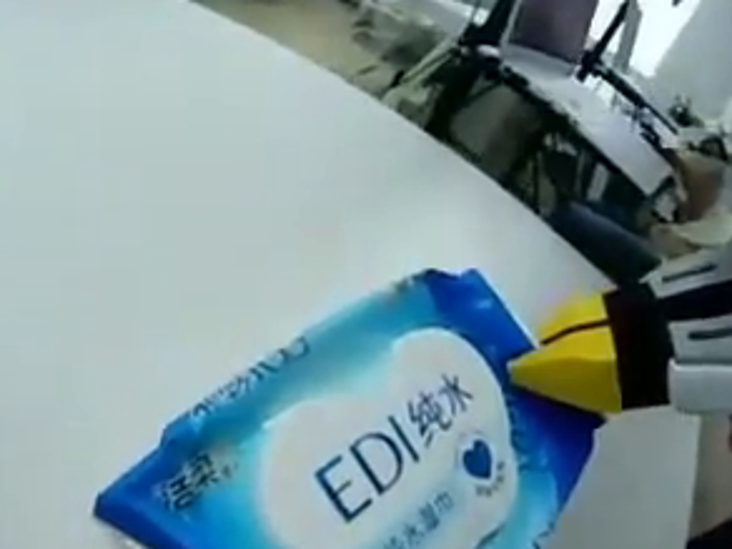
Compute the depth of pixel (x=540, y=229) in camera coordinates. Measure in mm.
Maybe 551 millimetres.
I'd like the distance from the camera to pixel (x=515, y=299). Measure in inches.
16.5 inches or so.
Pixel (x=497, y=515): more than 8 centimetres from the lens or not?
yep
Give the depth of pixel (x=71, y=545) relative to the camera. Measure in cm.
It's roughly 15.7 centimetres from the lens.
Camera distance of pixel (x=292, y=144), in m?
0.449 metres or so.
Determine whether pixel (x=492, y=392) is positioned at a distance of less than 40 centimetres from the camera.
yep
